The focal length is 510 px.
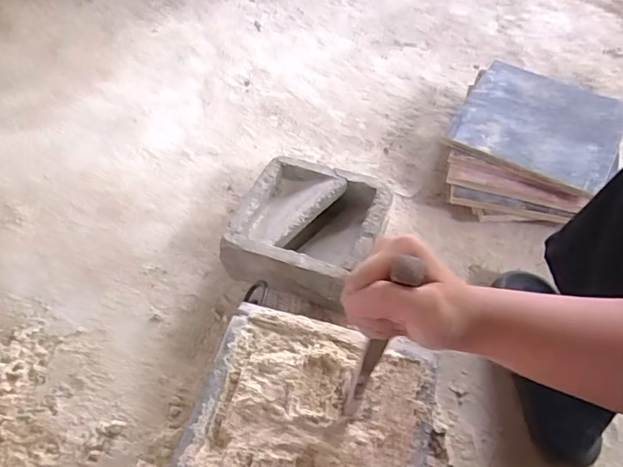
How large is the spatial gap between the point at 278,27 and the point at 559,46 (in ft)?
2.085

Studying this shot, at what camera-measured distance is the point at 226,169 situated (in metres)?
0.897

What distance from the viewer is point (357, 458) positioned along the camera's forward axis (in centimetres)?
50.0

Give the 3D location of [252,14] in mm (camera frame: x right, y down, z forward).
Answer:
(-136, -502, 1158)

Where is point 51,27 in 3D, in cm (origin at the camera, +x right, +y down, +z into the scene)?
(-57.5, -45.4, 110.6)

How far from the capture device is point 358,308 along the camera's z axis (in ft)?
1.023

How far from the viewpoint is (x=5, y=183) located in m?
0.839

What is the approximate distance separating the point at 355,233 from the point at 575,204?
345mm

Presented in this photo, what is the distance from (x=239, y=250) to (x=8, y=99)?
24.57 inches

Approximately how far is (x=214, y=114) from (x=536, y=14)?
834 mm

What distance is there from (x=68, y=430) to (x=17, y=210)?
1.235 ft

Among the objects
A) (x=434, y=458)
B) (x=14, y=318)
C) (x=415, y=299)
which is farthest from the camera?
(x=14, y=318)

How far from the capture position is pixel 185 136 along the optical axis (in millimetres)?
923

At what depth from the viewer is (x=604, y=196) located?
1.705 ft

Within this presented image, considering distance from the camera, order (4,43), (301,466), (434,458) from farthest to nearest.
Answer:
(4,43) > (434,458) > (301,466)

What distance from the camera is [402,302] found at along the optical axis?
29.7 cm

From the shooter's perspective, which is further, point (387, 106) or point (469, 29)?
point (469, 29)

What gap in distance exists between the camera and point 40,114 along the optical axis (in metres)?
0.941

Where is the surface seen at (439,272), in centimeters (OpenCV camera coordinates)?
(7.9, 2.4, 31.7)

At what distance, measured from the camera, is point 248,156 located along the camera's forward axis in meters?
0.917

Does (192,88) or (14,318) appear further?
(192,88)

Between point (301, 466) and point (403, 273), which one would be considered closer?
point (403, 273)

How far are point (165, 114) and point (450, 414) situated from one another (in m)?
0.709
